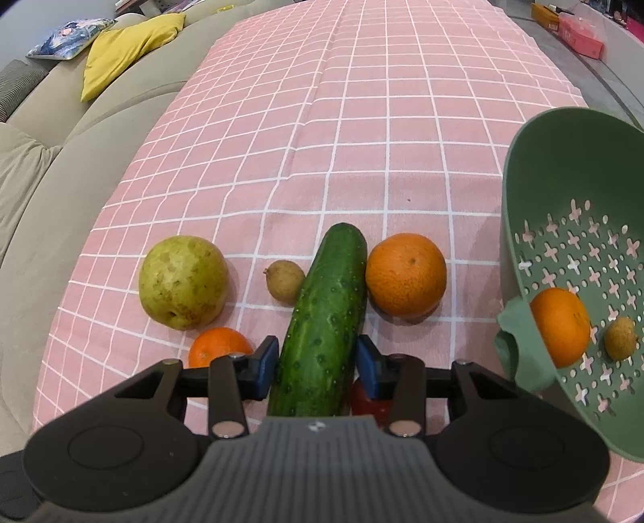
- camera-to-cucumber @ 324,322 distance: 5.1 in
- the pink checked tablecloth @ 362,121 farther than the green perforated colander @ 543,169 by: 4.7 in
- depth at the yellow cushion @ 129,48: 28.5 in
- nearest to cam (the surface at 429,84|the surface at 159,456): The surface at 159,456
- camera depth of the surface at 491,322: 6.2 in
